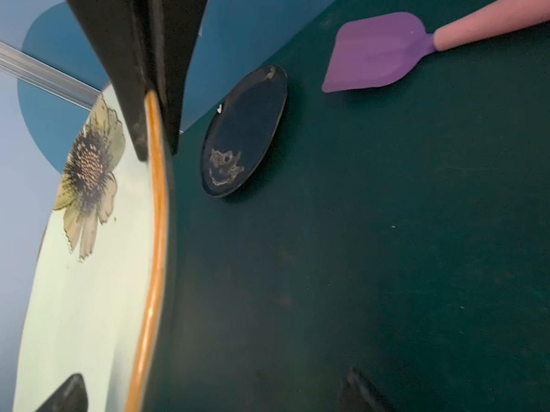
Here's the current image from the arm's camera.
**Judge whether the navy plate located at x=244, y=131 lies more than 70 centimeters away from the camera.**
No

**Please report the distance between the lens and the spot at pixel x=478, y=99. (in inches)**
Approximately 10.6 inches.

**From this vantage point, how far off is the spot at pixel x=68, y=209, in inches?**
It's roughly 7.0 inches from the lens.

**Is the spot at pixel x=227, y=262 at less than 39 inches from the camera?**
Yes

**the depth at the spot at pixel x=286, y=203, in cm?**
Maybe 37.0 centimeters.

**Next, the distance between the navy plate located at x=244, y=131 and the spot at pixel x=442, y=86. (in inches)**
I'd say 9.6 inches.

